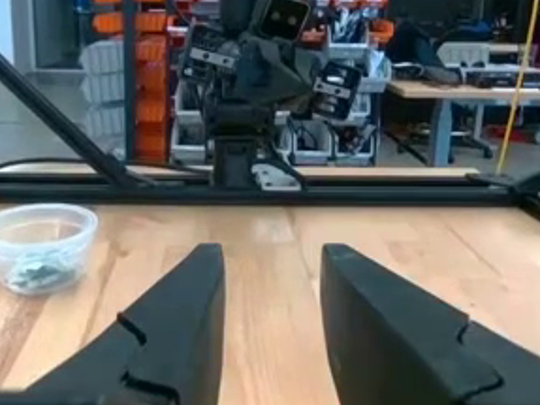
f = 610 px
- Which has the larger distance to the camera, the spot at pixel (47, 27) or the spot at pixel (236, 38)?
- The spot at pixel (47, 27)
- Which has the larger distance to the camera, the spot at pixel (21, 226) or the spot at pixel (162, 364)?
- The spot at pixel (21, 226)
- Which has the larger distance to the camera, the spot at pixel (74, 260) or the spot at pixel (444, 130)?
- The spot at pixel (444, 130)
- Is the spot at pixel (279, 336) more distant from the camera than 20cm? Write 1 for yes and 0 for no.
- 1
